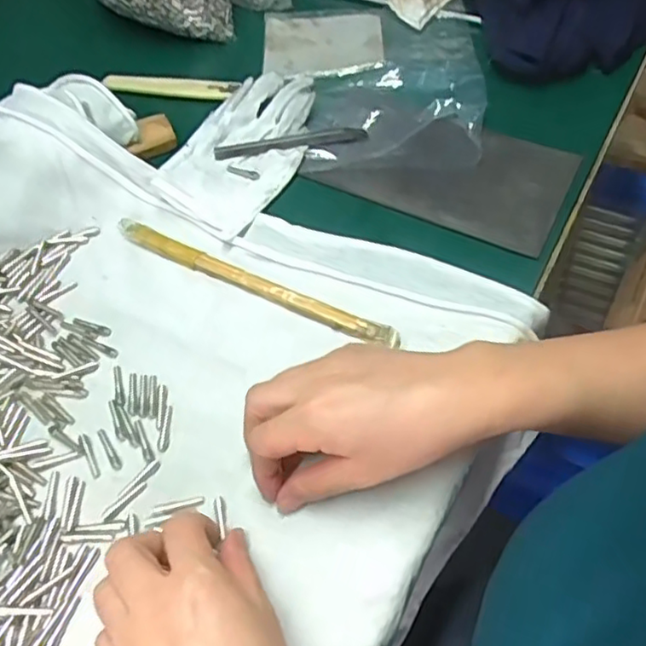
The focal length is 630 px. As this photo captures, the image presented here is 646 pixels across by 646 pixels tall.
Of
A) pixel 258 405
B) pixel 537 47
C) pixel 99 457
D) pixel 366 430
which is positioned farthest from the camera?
pixel 537 47

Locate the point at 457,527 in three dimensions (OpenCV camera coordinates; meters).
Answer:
(0.095, 0.144, 0.442)

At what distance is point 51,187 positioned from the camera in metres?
0.47

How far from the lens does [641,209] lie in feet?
2.53

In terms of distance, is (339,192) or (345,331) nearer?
(345,331)

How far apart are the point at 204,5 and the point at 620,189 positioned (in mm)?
542

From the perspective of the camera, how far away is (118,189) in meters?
0.48

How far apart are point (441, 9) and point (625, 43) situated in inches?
6.68

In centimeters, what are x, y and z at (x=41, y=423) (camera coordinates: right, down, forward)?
(-17.6, 6.3, 39.2)

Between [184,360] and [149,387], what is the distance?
0.093 feet

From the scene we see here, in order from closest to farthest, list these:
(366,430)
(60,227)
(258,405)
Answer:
1. (366,430)
2. (258,405)
3. (60,227)

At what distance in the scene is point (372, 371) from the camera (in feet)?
1.07

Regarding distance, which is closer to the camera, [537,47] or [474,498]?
[474,498]

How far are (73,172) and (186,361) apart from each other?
0.582ft

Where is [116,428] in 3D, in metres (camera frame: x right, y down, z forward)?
(-0.129, 0.066, 0.390)

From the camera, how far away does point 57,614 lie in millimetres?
332

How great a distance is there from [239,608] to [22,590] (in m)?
0.14

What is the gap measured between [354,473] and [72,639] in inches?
6.71

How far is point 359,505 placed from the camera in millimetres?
356

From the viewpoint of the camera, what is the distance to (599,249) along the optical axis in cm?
76.5

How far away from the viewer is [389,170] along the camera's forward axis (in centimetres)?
49.8

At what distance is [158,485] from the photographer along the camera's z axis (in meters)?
0.37

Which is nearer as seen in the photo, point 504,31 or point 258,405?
point 258,405
